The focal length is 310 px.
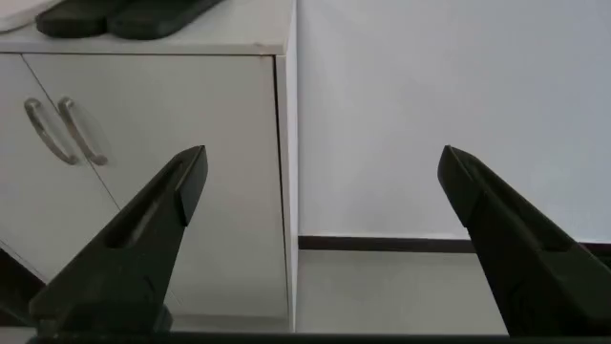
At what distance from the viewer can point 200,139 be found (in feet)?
1.27

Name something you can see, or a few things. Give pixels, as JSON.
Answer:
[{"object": "black slippers", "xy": [125, 14]}, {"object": "handles", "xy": [70, 121]}]

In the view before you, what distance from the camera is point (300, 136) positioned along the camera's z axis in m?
0.72
